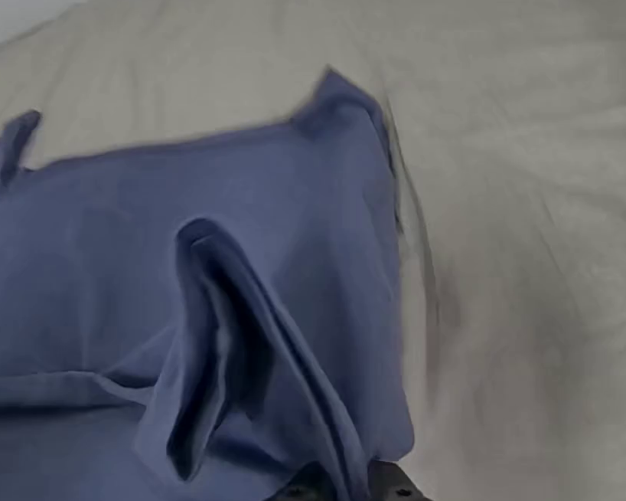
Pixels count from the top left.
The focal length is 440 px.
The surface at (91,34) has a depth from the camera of 0.627 metres.
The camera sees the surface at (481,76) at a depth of 0.306 metres.
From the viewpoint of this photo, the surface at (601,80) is 0.272 metres away.
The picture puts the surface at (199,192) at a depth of 0.307 metres.
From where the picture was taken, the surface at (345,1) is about 0.423 metres away.
